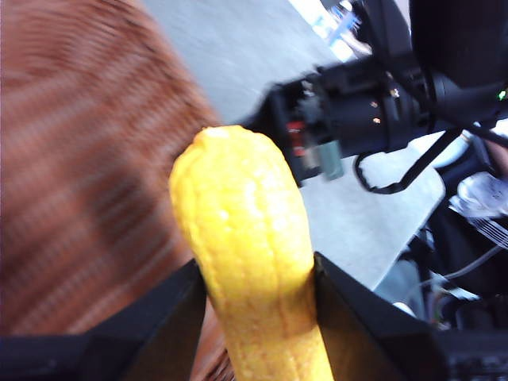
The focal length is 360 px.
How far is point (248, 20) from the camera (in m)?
0.766
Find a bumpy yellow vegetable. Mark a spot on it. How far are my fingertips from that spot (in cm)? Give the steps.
Where the fingertips would meet: pixel (259, 264), depth ≈ 13.3 cm
Bumpy yellow vegetable: pixel (242, 239), depth ≈ 8.8 cm
Forward = object depth - fingertip depth = 8.8 - 13.3 = -4.5 cm
Right of the fingertips ≈ -0.4 cm
Down from the fingertips ≈ -1.5 cm
Straight-line distance = √(forward² + right² + down²) = √((-4.5)² + (-0.4)² + (-1.5)²) = 4.8 cm
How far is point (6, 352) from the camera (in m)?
0.053
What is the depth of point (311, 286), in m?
0.100
